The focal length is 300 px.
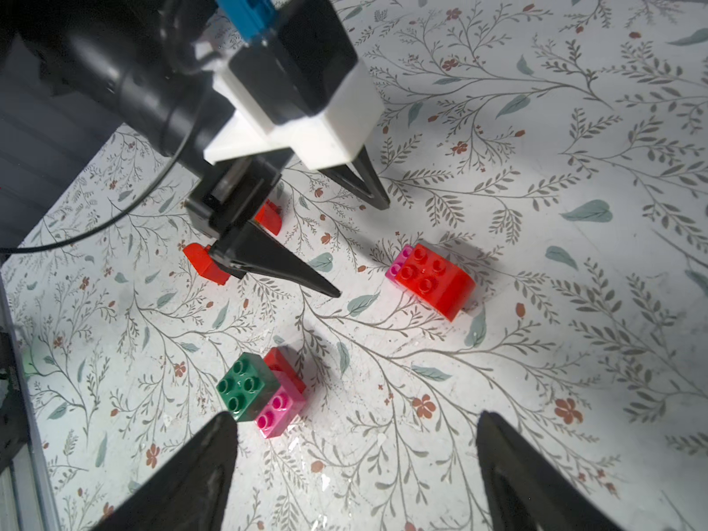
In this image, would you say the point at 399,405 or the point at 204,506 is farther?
the point at 399,405

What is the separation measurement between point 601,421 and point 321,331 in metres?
0.20

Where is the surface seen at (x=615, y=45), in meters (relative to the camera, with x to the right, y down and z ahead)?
(0.233, -0.182, 0.256)

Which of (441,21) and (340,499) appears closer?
(340,499)

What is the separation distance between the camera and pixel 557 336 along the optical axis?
0.20 meters

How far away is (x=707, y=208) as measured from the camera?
0.637 feet

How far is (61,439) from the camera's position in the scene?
0.34m

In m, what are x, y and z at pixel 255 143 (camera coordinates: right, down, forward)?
(-0.043, -0.050, 0.131)

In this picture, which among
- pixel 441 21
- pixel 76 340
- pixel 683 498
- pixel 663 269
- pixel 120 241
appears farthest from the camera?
pixel 120 241

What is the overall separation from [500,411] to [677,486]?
0.09 metres

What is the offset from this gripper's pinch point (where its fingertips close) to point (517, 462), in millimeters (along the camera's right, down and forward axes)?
(37, -5, -24)

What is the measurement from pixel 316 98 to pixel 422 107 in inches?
10.09

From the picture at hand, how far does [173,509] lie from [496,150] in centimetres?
30.1

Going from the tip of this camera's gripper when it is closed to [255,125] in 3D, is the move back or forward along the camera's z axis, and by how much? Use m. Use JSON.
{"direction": "forward", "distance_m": 0.022}

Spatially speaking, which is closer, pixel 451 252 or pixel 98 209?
pixel 451 252

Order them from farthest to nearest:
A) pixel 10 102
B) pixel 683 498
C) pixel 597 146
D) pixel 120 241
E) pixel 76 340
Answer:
pixel 10 102 > pixel 120 241 > pixel 76 340 > pixel 597 146 > pixel 683 498

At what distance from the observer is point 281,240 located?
12.79 inches

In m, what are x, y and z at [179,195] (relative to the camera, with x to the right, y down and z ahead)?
(-0.244, -0.092, 0.420)

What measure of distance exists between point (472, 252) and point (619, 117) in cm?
15.7

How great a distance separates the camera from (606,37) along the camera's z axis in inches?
10.32

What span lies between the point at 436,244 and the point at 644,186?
0.15 m

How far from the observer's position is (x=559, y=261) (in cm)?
21.8

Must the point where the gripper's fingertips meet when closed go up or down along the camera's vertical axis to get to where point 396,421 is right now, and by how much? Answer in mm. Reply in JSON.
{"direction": "down", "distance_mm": 60}

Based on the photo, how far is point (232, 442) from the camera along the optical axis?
0.10 meters

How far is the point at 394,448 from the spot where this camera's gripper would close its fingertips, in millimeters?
146

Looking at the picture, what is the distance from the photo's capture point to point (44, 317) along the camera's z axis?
0.44 meters

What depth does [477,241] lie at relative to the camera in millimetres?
245
